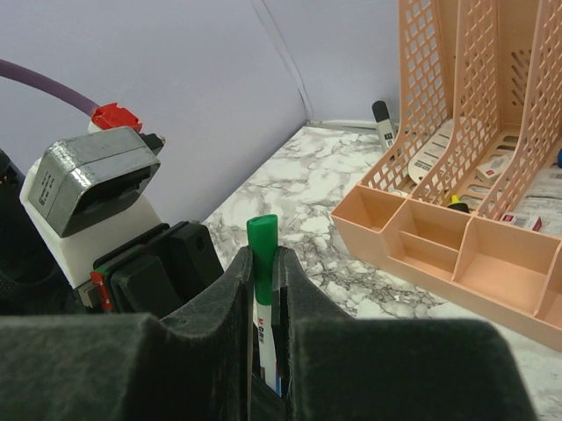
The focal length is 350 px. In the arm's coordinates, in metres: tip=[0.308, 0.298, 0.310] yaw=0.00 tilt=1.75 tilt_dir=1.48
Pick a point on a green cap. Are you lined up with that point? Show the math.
Green cap: pixel (260, 227)
Spot straight below the gripper: (266, 254)
Gap right in the picture ≈ 0.005 m
Gap up in the picture ≈ -0.003 m
Picture right, in the arm's axes = (cos(yaw), sin(yaw)) = (cos(0.00), sin(0.00)) = (1.000, 0.000)
Picture up, in the arm's axes = (-sin(yaw), cos(yaw)) = (0.000, 1.000)
Move = gap right · picture right + gap up · picture up = 0.005 · (1.000, 0.000) + (-0.003) · (0.000, 1.000) = (0.005, -0.003) m
Target = tip + move = (0.308, 0.298) + (0.005, -0.003) = (0.313, 0.295) m
Distance to move = √(0.005² + (-0.003)²) = 0.006 m
Lined up (within 0.02 m)? 0.006 < 0.02, so yes
